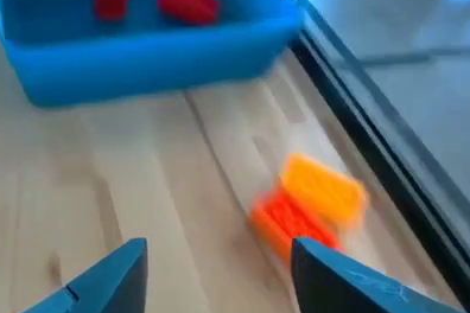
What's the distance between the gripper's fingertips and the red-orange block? 7.0 inches
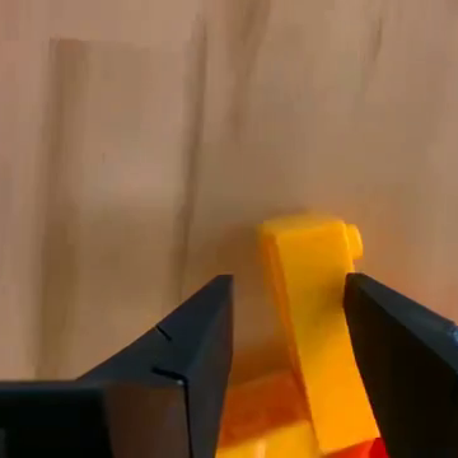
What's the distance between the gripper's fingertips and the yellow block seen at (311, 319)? 0.3 inches
